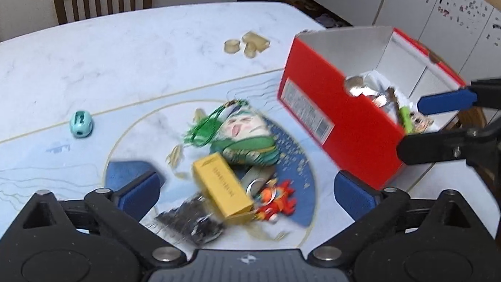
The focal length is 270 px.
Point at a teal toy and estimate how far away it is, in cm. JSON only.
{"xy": [81, 124], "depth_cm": 29.6}
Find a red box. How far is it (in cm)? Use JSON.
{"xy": [323, 102], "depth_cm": 33.7}
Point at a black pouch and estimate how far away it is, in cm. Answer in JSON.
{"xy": [188, 220], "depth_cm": 23.4}
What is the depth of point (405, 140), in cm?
15.2
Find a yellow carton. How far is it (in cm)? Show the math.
Pixel: (223, 183)
Edges: (200, 158), (245, 223)
Size in the image = √((245 - 200)² + (223 - 158)²) = 79 px
Physical size ≈ 8.2 cm
Depth = focal length × physical size / size in the image = 270 × 8.2 / 79 = 28.0 cm
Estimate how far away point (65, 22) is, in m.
0.932
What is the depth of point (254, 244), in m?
0.252
